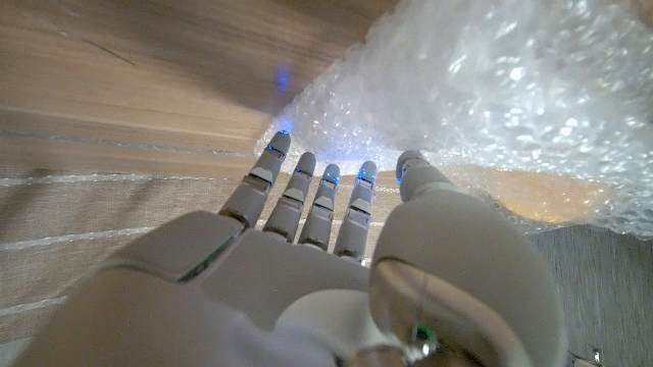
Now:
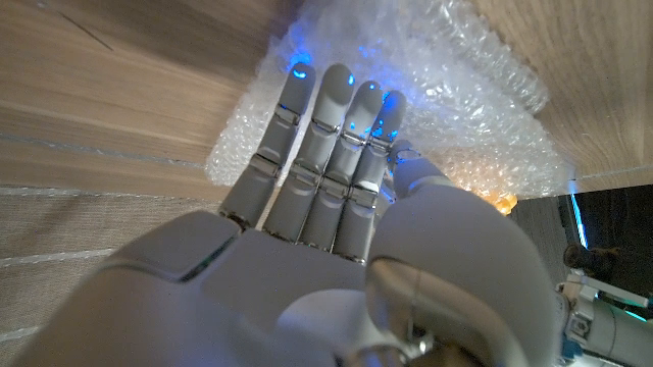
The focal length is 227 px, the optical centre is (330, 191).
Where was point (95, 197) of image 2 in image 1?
[164, 180]
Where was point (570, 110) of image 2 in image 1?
out of view
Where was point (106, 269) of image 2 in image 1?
on the gripper
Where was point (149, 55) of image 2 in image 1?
[168, 66]
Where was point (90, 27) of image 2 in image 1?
[110, 47]
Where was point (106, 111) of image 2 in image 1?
[150, 116]
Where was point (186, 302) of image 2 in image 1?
on the gripper
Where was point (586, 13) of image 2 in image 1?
out of view
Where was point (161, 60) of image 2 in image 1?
[180, 69]
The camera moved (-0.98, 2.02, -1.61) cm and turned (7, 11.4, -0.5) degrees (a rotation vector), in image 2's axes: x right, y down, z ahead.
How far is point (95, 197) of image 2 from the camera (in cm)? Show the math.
Match in image 1: (164, 180)
Lens distortion: small
Without the rotation = (164, 180) rotated by (-7, -11.4, 0.5) degrees = (81, 206)
Parallax in x = 81 - 95 = -14 px
Pixels from centre = 81 - 330 = -249 px
Depth = (focal length * move right - pixels from centre * move ahead) / parallax = (227 * (-0.98) - (-249) * (-1.61)) / (-14) = (-222.46 - 400.89) / (-14) = -623.35 / (-14) = 44.5 cm
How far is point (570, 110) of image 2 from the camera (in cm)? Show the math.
Match in image 1: out of view, so can't triangulate
Depth by eye: about 19.0 cm
